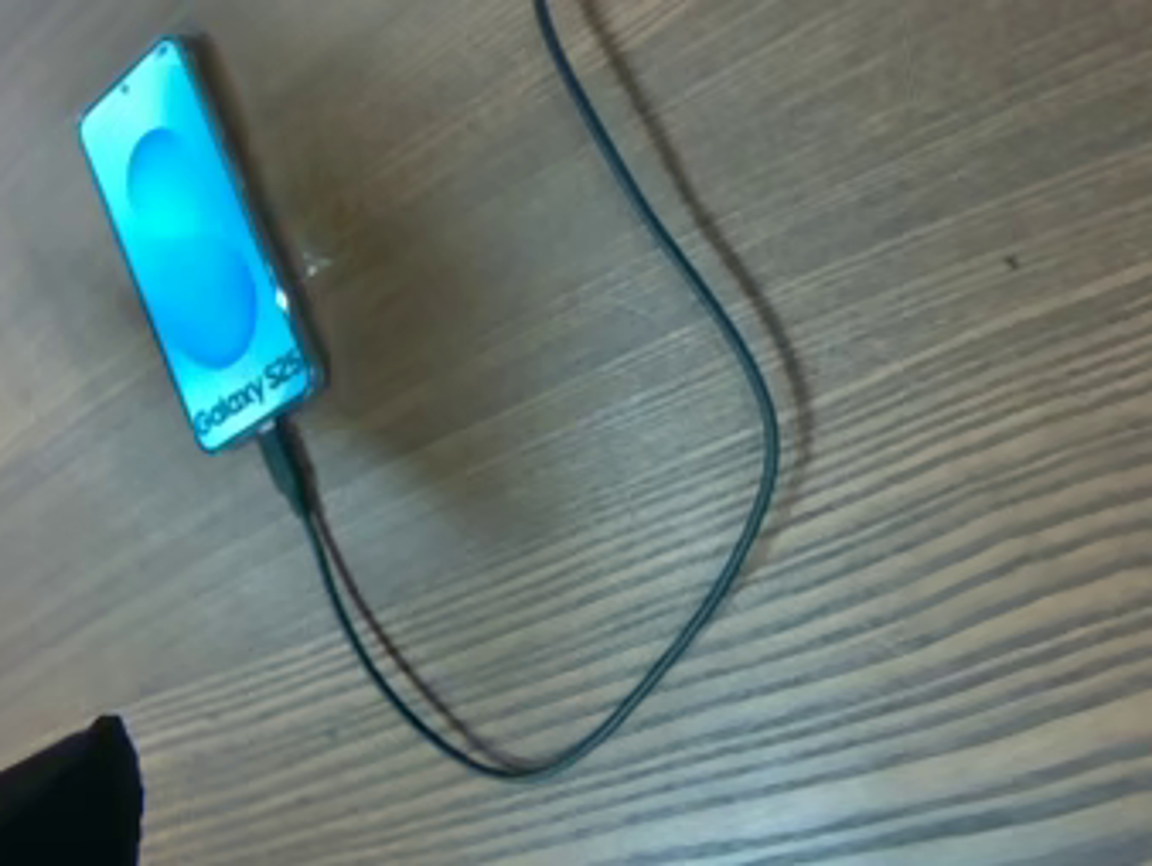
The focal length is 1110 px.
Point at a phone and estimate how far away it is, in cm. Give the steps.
Position in the image: (233, 342)
Endpoints: (127, 76), (265, 421)
Size in pixels = √((265 − 127)² + (421 − 76)²) = 372 px
Real size ≈ 14.3 cm
Depth = focal length × real size / size in pixels = 1110 × 14.3 / 372 = 42.7 cm
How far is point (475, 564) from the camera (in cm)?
37.5
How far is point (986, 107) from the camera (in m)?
0.286
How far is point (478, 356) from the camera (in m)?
0.367
